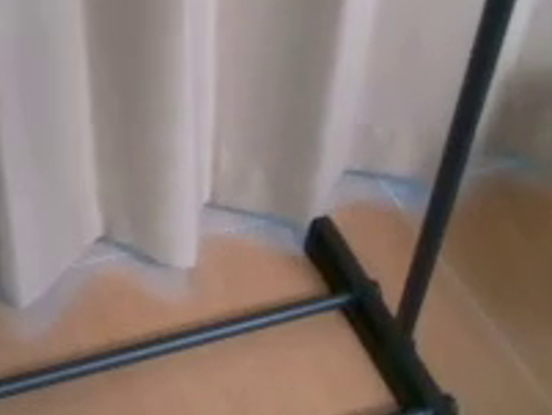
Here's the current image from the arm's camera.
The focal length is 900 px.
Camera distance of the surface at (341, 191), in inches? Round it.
approximately 48 in
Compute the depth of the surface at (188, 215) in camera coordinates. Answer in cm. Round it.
approximately 100 cm
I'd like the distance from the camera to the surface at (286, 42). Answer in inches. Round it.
approximately 38 in
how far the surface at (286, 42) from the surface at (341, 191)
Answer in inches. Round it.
approximately 12 in
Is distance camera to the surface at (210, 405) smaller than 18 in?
no
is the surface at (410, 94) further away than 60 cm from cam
yes
